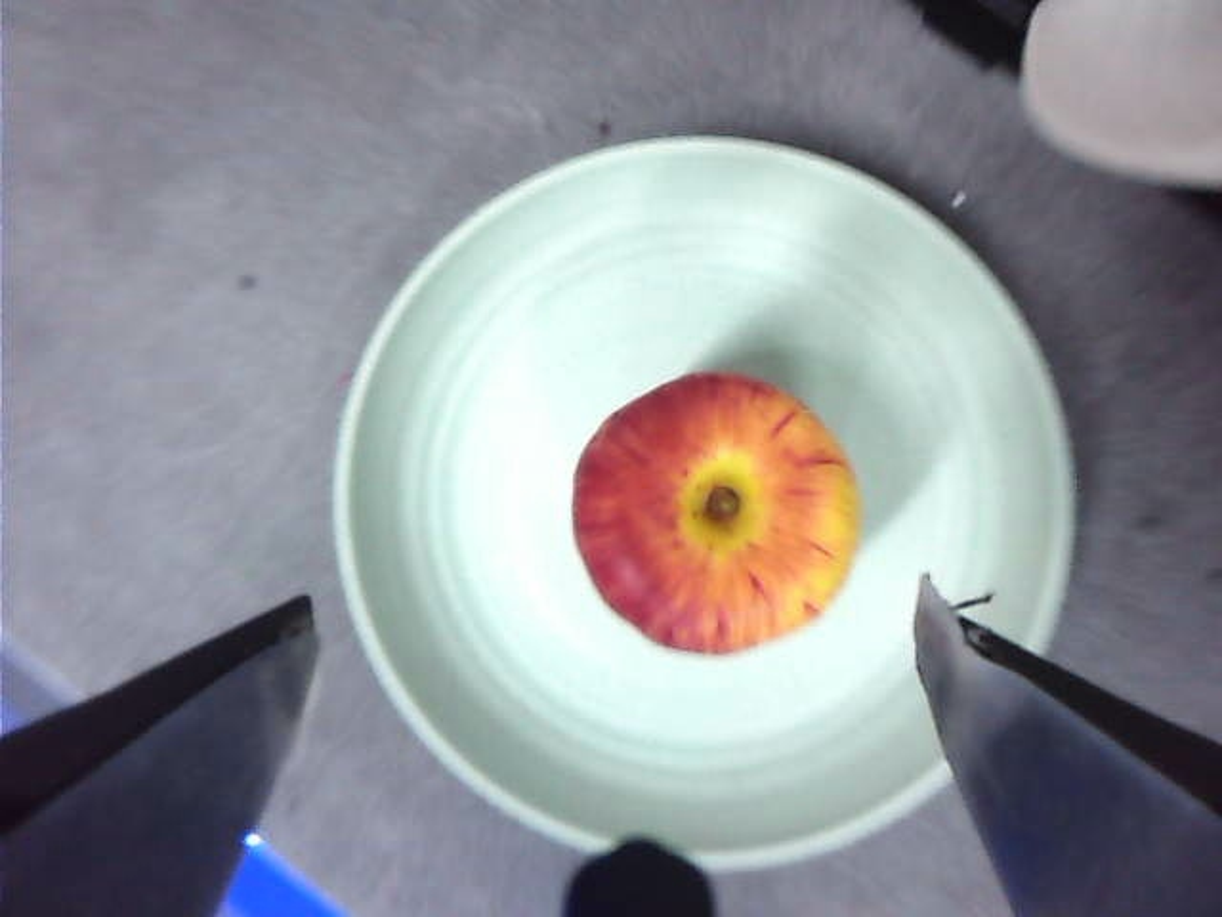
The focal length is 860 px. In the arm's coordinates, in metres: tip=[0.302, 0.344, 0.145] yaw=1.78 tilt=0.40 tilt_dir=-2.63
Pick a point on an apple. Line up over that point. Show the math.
Apple: at (718, 511)
Spot straight below the gripper: (656, 574)
Gap right in the picture ≈ 0.014 m
Gap up in the picture ≈ 0.014 m
Picture right, in the arm's axes = (cos(yaw), sin(yaw)) = (cos(1.78), sin(1.78)) = (-0.208, 0.978)
Picture up, in the arm's axes = (-sin(yaw), cos(yaw)) = (-0.978, -0.208)
Move = gap right · picture right + gap up · picture up = 0.014 · (-0.208, 0.978) + 0.014 · (-0.978, -0.208) = (-0.017, 0.011) m
Goal = tip + move = (0.302, 0.344) + (-0.017, 0.011) = (0.285, 0.355) m
Length of the move = √((-0.017)² + 0.011²) = 0.02025 m
Lined up already (within 0.02 m)? 0.02025 ≥ 0.02, so no
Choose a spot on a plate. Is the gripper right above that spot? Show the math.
Plate: at (495, 363)
Spot straight below the gripper: (656, 574)
Gap right in the picture ≈ -0.054 m
Gap up in the picture ≈ 0.054 m
Picture right, in the arm's axes = (cos(yaw), sin(yaw)) = (cos(1.78), sin(1.78)) = (-0.208, 0.978)
Picture up, in the arm's axes = (-sin(yaw), cos(yaw)) = (-0.978, -0.208)
Move = gap right · picture right + gap up · picture up = -0.054 · (-0.208, 0.978) + 0.054 · (-0.978, -0.208) = (-0.042, -0.064) m
Goal = tip + move = (0.302, 0.344) + (-0.042, -0.064) = (0.260, 0.280) m
Length of the move = √((-0.042)² + (-0.064)²) = 0.077 m
Lined up (within 0.02 m)? 0.077 ≥ 0.02, so no
